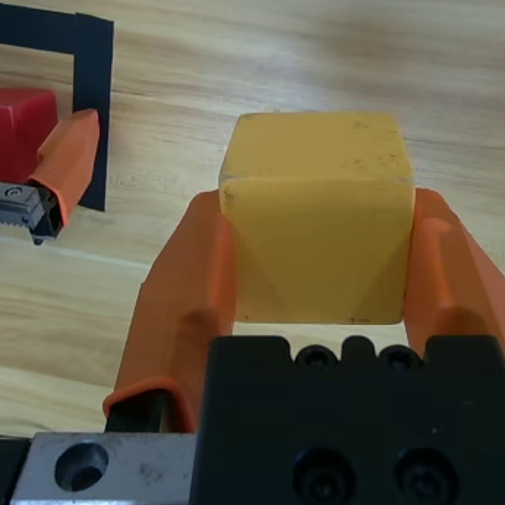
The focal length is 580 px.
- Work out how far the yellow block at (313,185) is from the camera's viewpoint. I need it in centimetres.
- 12.2cm
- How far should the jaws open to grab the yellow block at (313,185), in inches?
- 1.6in
